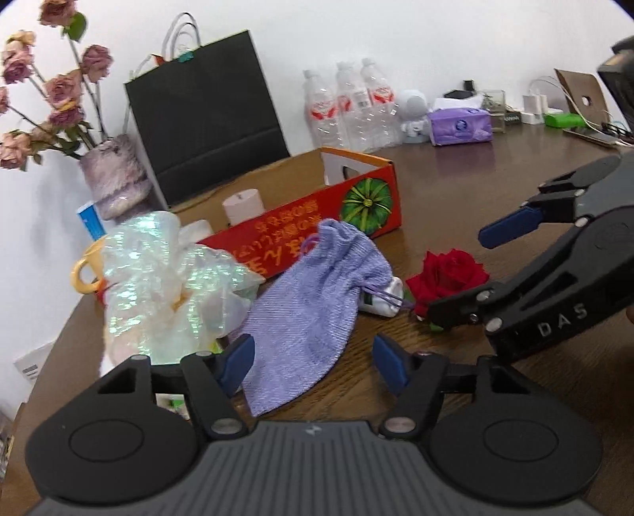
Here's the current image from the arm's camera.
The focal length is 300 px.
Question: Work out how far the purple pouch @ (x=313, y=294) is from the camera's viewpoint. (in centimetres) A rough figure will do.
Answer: It's 21 centimetres away.

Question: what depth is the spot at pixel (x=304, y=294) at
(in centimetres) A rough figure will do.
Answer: The spot at pixel (x=304, y=294) sits about 22 centimetres away.

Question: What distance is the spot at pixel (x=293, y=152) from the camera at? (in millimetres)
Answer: The depth is 641 millimetres.

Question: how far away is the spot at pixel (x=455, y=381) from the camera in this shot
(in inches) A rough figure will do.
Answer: Its depth is about 3 inches.

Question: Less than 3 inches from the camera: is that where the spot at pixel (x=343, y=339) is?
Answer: No

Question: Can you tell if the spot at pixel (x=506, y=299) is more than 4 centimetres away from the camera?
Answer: Yes

